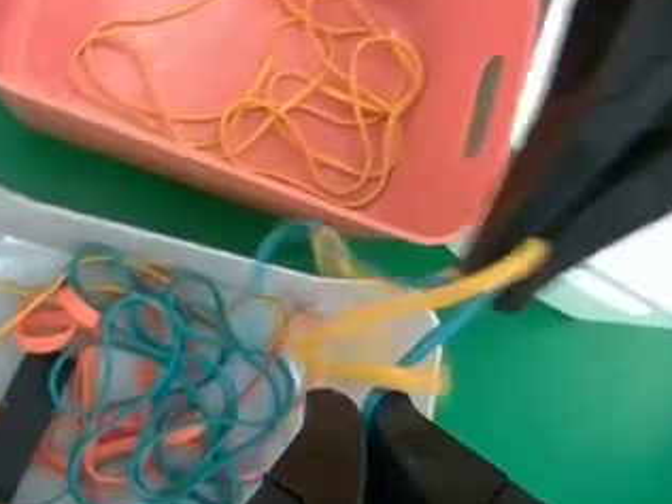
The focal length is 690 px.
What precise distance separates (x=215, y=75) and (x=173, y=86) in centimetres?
2.1

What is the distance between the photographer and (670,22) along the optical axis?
12.3cm

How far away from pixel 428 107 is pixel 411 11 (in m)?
0.049

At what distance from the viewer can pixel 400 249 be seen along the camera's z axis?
1.129 ft

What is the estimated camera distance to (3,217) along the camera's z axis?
0.795ft

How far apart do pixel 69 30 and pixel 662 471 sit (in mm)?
388

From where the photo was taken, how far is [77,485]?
25.6cm

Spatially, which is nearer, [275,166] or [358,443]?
[358,443]

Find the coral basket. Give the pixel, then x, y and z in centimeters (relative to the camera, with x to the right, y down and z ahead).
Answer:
[15, 15], at (-12.7, -9.3, 27.3)

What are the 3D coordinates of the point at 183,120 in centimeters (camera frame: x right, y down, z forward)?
(-6.7, -5.7, 30.3)

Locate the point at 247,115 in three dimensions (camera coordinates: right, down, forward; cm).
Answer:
(-4.1, -6.1, 31.8)

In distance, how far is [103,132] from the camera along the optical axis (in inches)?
8.99

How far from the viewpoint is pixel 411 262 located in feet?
1.134

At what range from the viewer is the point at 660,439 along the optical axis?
1.317ft

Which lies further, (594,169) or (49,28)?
(49,28)

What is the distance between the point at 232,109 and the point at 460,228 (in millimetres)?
117

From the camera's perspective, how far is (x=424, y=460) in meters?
0.077

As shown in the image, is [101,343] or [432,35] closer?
[101,343]
